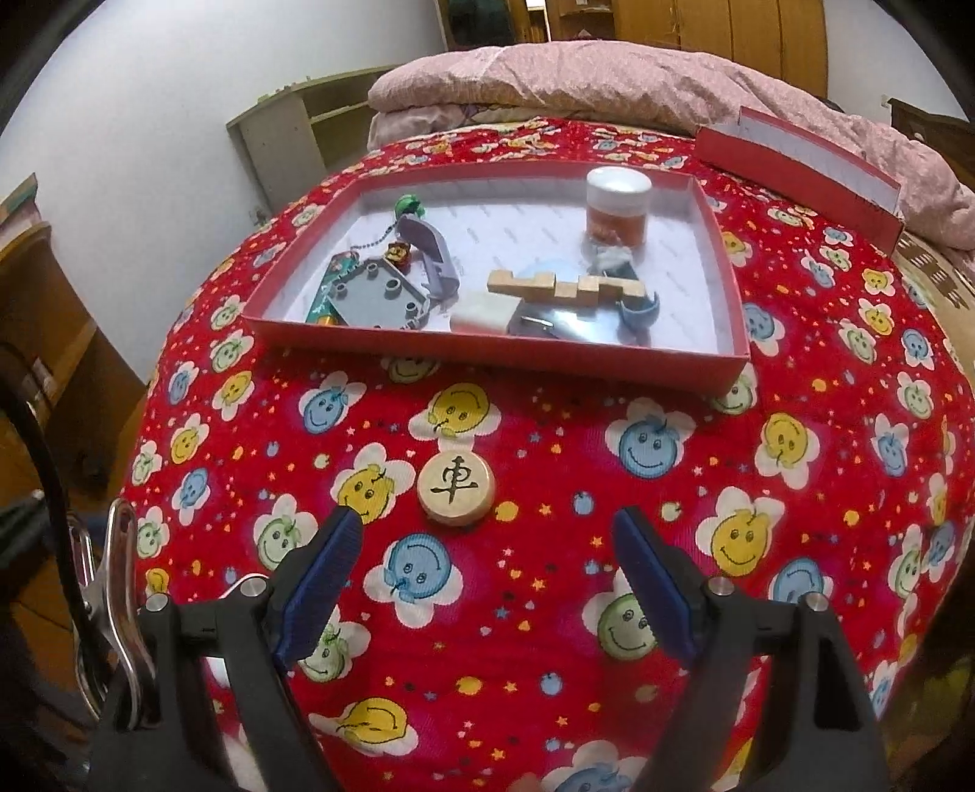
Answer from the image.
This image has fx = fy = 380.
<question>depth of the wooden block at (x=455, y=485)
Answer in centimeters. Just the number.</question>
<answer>14.4</answer>
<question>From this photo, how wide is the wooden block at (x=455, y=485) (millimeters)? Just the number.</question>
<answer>31</answer>
